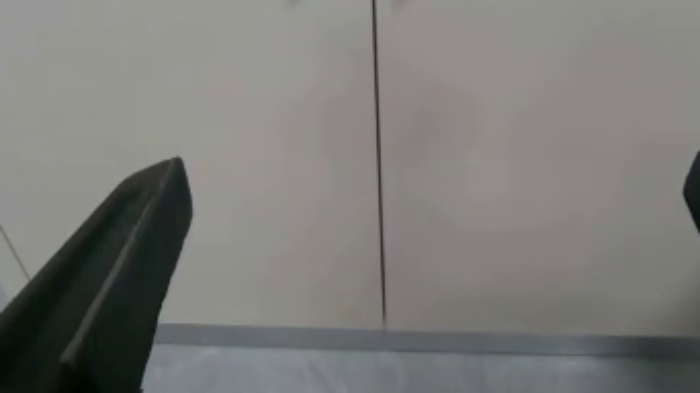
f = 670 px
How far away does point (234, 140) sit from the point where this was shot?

~62.5cm

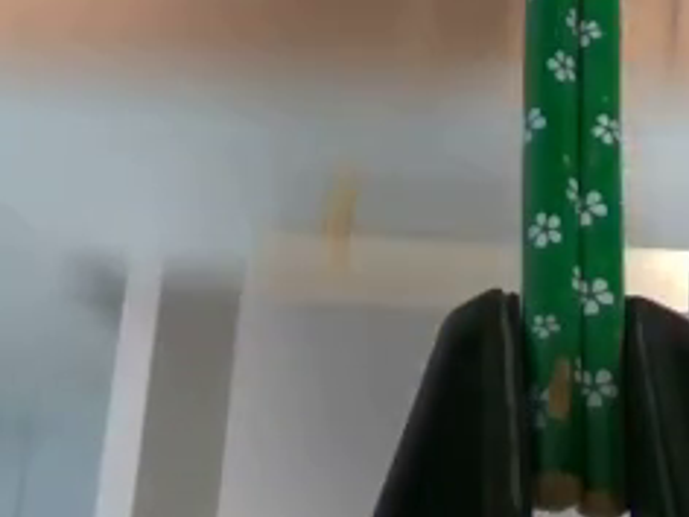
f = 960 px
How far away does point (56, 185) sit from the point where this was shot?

~35.7cm

